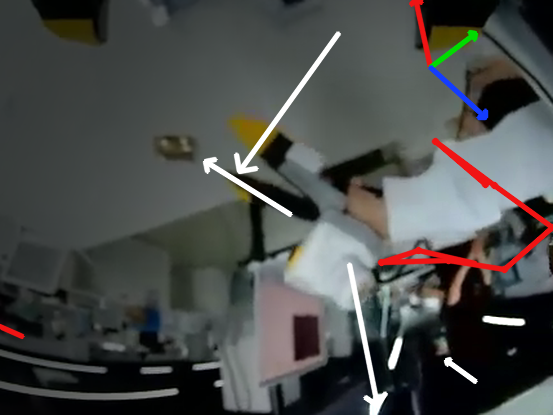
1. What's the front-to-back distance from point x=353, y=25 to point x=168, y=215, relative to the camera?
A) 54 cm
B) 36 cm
B
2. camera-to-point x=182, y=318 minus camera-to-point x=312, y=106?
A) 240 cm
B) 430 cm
A
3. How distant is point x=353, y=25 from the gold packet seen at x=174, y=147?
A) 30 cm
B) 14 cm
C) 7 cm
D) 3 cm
A
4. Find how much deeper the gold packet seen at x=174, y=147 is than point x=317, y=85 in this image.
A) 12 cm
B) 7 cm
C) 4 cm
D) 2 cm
B
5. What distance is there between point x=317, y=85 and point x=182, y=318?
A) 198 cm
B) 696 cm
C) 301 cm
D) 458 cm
C
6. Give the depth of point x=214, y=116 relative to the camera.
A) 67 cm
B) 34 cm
B
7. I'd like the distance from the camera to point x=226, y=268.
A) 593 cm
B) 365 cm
B
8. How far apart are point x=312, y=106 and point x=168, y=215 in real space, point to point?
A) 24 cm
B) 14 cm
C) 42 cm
C
